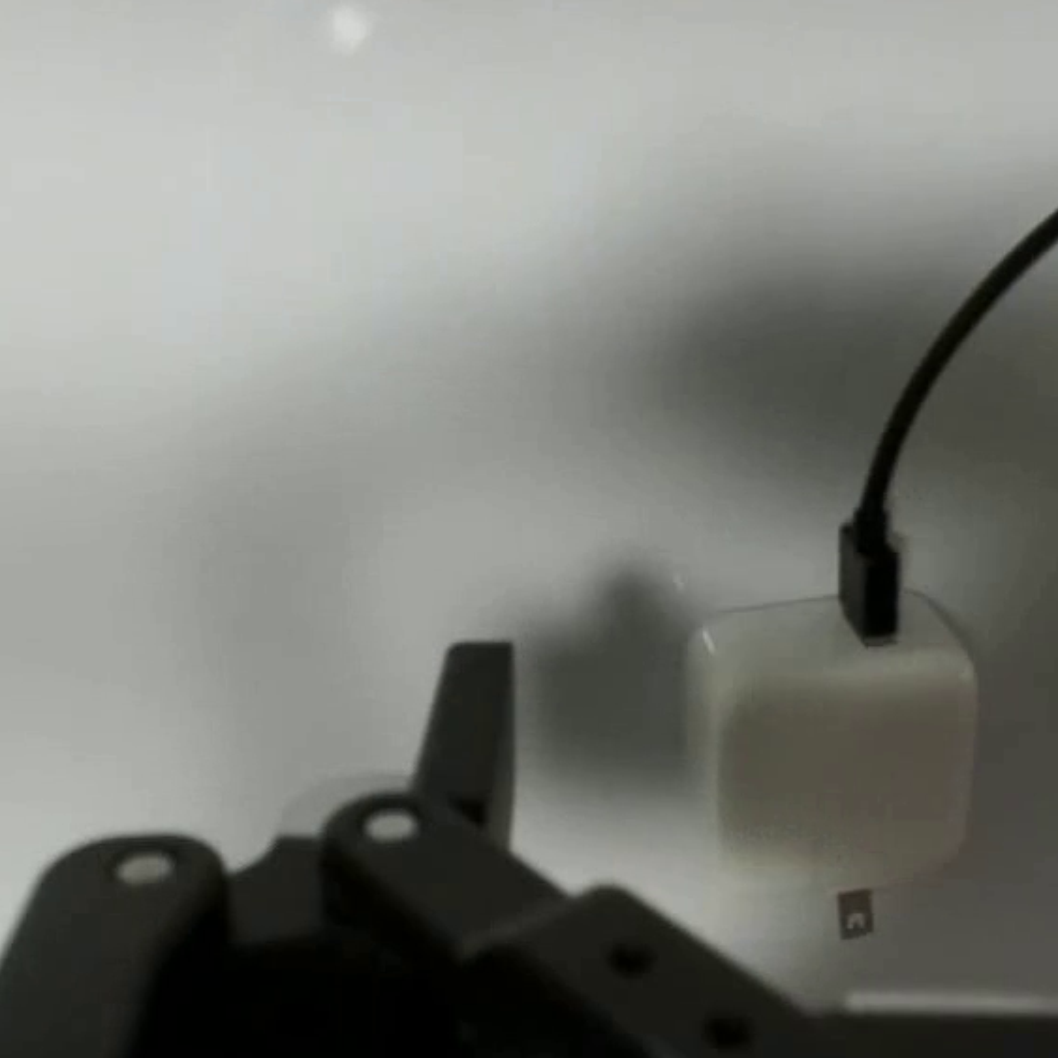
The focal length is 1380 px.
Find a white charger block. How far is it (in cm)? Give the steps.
Location: (831, 722)
Endpoints: (825, 600), (846, 889)
Size in the image = √((846 − 825)² + (889 − 600)²) = 290 px
Real size ≈ 5.0 cm
Distance from the camera = focal length × real size ÷ size in the image = 1380 × 5.0 ÷ 290 = 23.8 cm
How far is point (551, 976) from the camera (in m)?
0.089
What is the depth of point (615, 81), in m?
0.197
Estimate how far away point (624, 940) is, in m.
0.094
